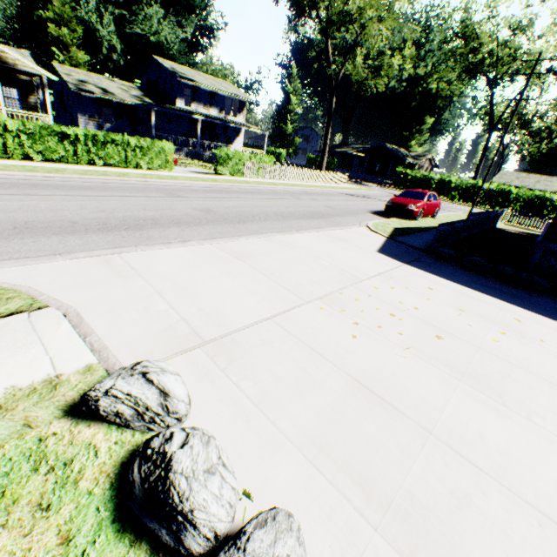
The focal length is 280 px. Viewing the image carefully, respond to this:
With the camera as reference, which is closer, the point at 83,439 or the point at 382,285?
the point at 83,439

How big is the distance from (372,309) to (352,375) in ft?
6.76

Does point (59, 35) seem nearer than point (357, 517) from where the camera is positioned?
No

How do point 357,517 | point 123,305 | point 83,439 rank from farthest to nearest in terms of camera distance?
point 123,305, point 83,439, point 357,517

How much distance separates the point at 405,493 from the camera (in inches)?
92.4

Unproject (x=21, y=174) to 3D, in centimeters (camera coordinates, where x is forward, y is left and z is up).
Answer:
(1071, 989, 400)

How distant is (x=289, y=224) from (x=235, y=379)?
8036mm

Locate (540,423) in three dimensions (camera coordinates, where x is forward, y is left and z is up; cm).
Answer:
(333, -313, -173)

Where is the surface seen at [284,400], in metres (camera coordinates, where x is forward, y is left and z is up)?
(3.02, -0.06, -1.33)

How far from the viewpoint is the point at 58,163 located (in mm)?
14727

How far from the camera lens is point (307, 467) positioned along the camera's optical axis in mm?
2414

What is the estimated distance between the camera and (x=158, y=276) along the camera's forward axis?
5023mm

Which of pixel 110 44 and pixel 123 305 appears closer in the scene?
pixel 123 305

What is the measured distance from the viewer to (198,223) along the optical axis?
341 inches

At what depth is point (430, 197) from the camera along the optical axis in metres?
16.6

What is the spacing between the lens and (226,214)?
33.8 ft

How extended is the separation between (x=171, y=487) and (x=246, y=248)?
226 inches

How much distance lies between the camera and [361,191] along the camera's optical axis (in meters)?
28.9

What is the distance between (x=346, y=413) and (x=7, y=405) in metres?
3.15

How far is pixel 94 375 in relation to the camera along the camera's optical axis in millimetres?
2830

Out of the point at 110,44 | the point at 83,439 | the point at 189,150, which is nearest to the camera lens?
the point at 83,439

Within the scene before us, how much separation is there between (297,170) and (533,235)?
1870 cm

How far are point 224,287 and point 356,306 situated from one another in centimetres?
251
